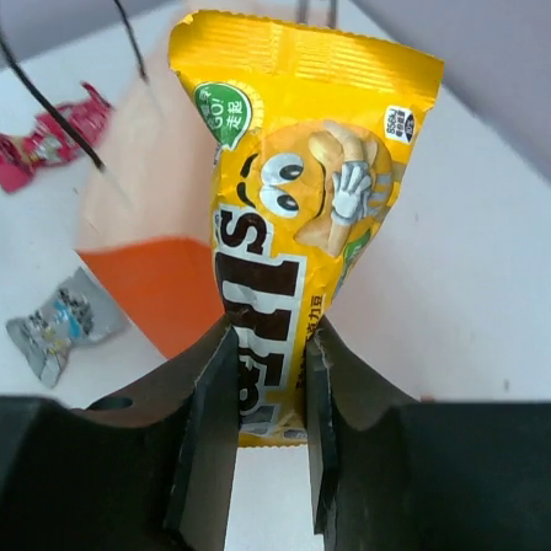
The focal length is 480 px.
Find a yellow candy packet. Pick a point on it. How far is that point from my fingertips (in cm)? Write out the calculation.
Where the fingertips would meet: pixel (276, 316), depth ≈ 14.9 cm
Yellow candy packet: pixel (314, 111), depth ≈ 11.0 cm
Forward = object depth - fingertip depth = 11.0 - 14.9 = -3.9 cm
Right of the fingertips ≈ 1.0 cm
Down from the fingertips ≈ -5.1 cm
Total distance = sqrt(forward^2 + right^2 + down^2) = sqrt((-3.9)^2 + 1.0^2 + (-5.1)^2) = 6.5 cm
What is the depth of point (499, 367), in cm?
48.9
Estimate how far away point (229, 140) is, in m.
0.110
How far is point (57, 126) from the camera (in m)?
0.611
